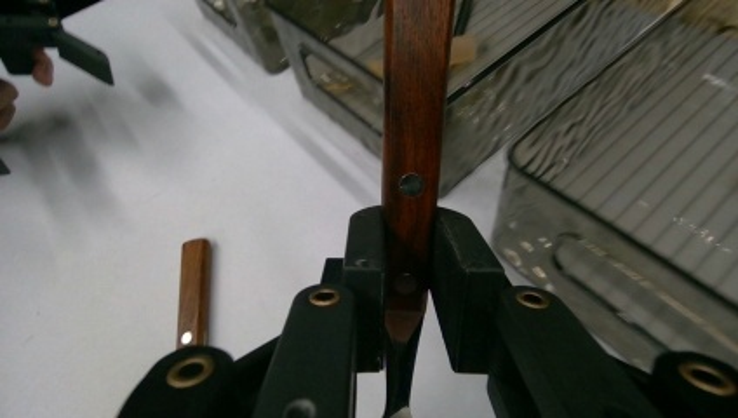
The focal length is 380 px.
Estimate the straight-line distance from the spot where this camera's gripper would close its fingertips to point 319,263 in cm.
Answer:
11.3

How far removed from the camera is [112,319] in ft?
0.725

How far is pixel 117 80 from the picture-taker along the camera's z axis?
1.159 feet

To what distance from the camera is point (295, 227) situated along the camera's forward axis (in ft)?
0.766

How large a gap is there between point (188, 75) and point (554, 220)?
327mm

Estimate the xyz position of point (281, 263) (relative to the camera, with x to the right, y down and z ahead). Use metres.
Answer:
(-0.051, 0.031, 0.222)

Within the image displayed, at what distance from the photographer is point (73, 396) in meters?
0.201

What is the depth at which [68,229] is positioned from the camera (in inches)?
10.41

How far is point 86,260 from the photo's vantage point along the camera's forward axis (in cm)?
24.7

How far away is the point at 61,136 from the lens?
0.321 m

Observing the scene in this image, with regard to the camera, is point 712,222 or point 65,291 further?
point 65,291

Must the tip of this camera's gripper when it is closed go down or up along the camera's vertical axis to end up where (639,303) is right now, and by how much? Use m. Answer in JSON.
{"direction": "down", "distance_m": 0.026}

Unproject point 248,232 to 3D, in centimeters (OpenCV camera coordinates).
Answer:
(-7.5, 1.4, 23.7)

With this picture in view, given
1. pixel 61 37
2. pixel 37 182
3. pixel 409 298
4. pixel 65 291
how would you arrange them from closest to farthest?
pixel 409 298 → pixel 65 291 → pixel 61 37 → pixel 37 182

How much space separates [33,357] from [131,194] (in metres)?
0.114

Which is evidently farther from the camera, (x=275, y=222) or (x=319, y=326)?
(x=275, y=222)

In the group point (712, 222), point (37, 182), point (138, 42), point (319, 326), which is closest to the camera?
point (319, 326)

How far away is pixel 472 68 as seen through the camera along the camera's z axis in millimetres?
283

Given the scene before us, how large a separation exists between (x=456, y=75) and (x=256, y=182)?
0.166m

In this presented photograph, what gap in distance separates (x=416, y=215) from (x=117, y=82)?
1.241ft

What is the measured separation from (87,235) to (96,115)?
0.131 metres

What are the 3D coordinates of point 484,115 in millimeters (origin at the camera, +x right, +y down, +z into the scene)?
(61, -50, 198)

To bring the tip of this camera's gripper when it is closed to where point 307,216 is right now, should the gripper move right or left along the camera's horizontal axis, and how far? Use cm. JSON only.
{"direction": "left", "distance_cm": 4.7}

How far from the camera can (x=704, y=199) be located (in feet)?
0.666

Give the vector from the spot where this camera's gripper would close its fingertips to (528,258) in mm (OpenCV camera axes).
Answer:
(69, 15, 70)

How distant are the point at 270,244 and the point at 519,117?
0.559ft

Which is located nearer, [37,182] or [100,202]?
[100,202]
